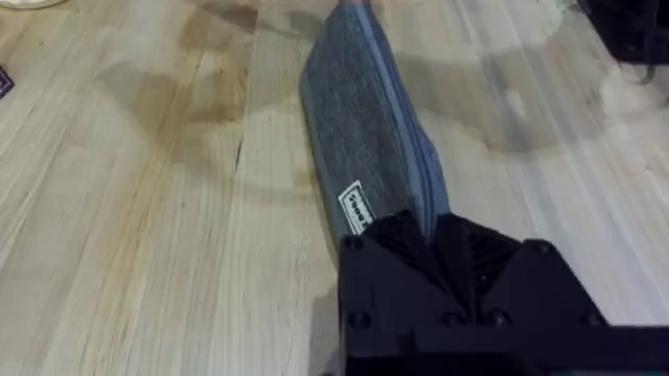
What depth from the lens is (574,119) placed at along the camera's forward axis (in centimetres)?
35.4

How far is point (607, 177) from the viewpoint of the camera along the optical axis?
320 mm

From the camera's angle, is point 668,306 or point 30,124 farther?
point 30,124

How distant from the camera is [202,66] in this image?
353 millimetres

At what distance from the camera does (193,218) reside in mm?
270

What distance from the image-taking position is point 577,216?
296mm

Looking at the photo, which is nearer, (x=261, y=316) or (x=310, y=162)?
(x=261, y=316)

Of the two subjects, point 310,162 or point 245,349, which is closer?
point 245,349

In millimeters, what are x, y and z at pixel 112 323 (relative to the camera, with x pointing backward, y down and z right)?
(-230, 79, -132)

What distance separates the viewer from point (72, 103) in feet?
1.043

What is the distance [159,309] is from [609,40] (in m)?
0.507

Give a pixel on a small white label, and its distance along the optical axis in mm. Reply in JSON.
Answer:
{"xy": [355, 207], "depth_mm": 223}

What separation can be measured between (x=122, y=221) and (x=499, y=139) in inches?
12.10

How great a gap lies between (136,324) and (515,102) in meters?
0.359

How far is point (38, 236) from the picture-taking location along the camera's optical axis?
255 mm

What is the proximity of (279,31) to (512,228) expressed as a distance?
28.7 cm

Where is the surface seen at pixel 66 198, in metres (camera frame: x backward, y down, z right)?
(-0.271, 0.005, -0.189)

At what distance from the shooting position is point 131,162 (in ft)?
0.957
